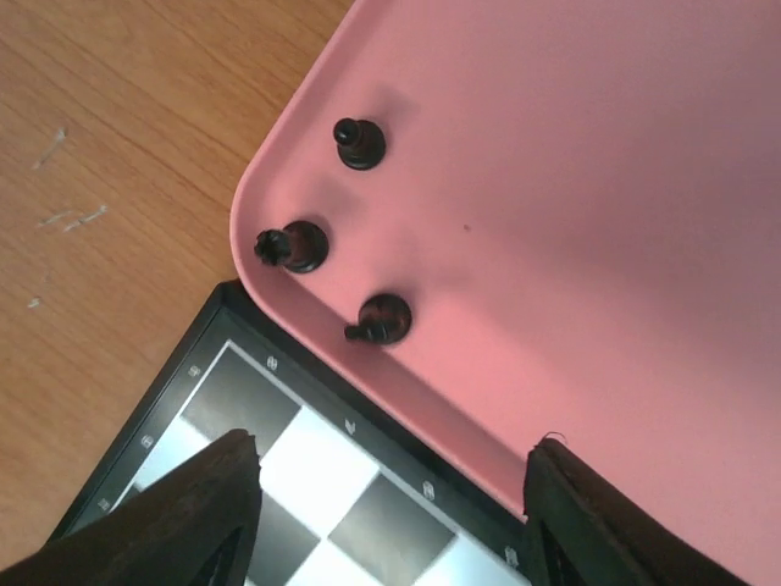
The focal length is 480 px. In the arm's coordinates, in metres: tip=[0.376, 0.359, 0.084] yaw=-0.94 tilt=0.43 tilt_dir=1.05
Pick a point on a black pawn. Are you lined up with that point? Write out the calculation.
Black pawn: at (359, 139)
Going straight down, the gripper lands at: (432, 383)
Error right in the image ≈ -0.020 m
Error up in the image ≈ 0.074 m
Image right, in the arm's axes = (cos(yaw), sin(yaw)) = (cos(-0.94), sin(-0.94)) = (0.590, -0.808)
Image up, in the arm's axes = (-sin(yaw), cos(yaw)) = (0.808, 0.590)
Move = error right × image right + error up × image up = -0.020 × (0.590, -0.808) + 0.074 × (0.808, 0.590) = (0.048, 0.060) m
Goal = tip + move = (0.376, 0.359) + (0.048, 0.060) = (0.424, 0.419) m
Length of the move = √(0.048² + 0.060²) = 0.077 m
Lined up (within 0.02 m)? 0.077 ≥ 0.02, so no
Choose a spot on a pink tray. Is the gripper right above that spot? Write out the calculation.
Pink tray: at (570, 204)
Going straight down, the gripper lands at: (432, 383)
Error right in the image ≈ 0.042 m
Error up in the image ≈ 0.057 m
Image right, in the arm's axes = (cos(yaw), sin(yaw)) = (cos(-0.94), sin(-0.94)) = (0.590, -0.808)
Image up, in the arm's axes = (-sin(yaw), cos(yaw)) = (0.808, 0.590)
Move = error right × image right + error up × image up = 0.042 × (0.590, -0.808) + 0.057 × (0.808, 0.590) = (0.071, 0.000) m
Goal = tip + move = (0.376, 0.359) + (0.071, 0.000) = (0.447, 0.359) m
Length of the move = √(0.071² + 0.000²) = 0.071 m
Lined up (within 0.02 m)? 0.071 ≥ 0.02, so no
